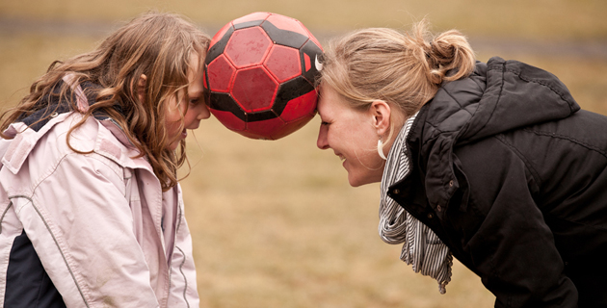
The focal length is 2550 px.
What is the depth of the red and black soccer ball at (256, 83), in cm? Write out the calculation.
Edge pixels: (263, 12), (263, 140)
Physical size ≈ 20.1 cm
Size in pixels = 140 - 12 = 128 px
Distance = focal length · physical size / size in pixels = 2550 · 20.1 / 128 = 400.4 cm
